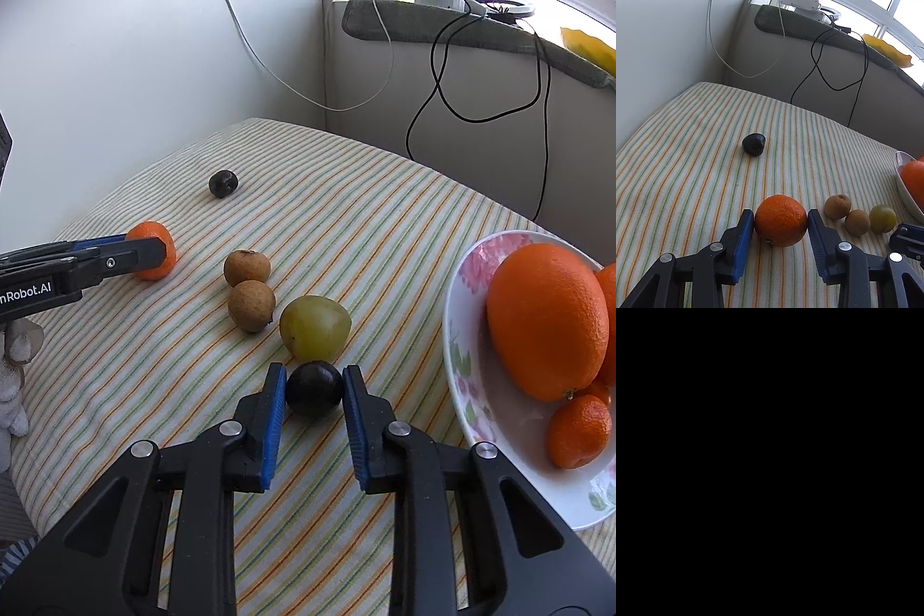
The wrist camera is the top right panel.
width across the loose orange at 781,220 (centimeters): 4
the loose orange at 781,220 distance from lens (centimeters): 10
